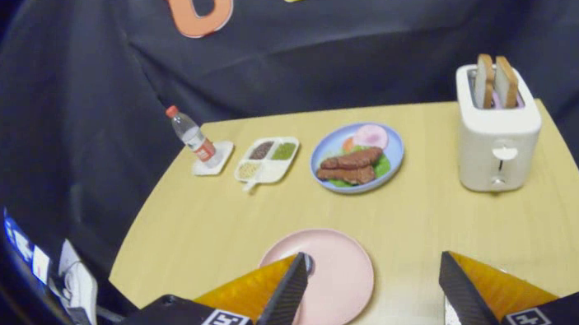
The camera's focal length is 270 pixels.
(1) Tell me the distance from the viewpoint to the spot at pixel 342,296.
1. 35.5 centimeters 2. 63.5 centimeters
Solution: 1
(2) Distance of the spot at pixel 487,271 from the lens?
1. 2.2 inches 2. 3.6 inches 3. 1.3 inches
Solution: 2
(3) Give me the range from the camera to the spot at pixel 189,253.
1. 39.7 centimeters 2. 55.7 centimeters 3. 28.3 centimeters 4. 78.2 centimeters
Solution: 2
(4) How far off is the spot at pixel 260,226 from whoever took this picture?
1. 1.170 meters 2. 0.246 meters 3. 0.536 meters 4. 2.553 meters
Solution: 3
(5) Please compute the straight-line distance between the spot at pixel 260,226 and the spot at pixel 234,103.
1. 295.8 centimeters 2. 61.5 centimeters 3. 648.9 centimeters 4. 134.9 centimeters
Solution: 2
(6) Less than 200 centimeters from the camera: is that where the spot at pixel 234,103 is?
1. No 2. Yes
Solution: 2
